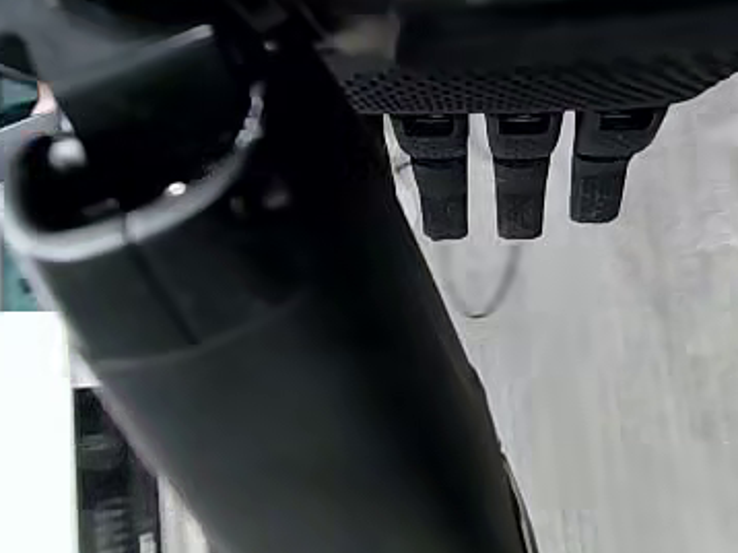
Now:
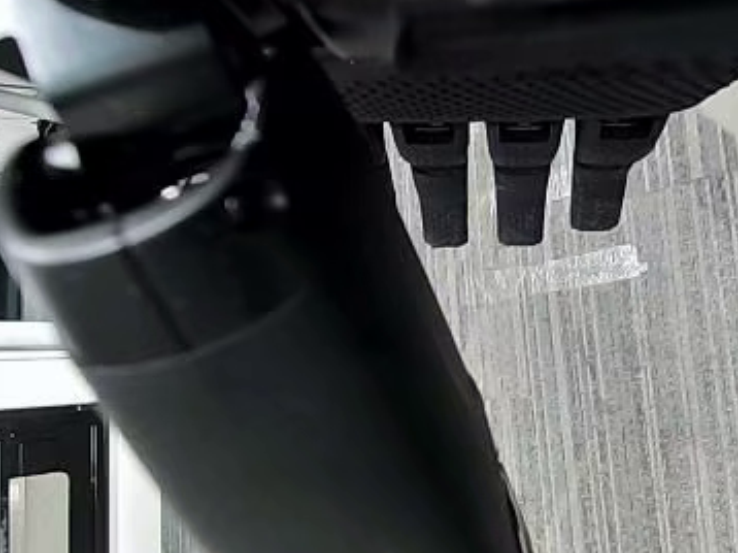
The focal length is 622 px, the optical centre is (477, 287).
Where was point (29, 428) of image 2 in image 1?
hidden
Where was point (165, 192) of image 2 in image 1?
on the gripper
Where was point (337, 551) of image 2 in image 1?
on the gripper
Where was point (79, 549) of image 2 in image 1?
hidden
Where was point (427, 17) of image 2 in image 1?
on the gripper
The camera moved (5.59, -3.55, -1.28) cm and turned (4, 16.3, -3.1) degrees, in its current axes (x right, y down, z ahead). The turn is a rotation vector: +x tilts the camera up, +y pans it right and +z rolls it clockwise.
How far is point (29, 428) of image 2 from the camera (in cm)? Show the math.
In image 1: hidden, so can't triangulate
Depth ≈ 133.1 cm
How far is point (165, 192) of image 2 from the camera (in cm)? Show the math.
In image 1: it moves with the camera, so can't triangulate
Depth ≈ 5.0 cm
